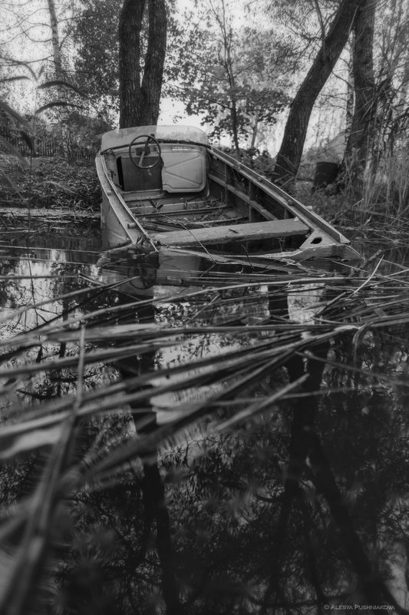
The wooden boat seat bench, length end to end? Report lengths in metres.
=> 1.32 meters
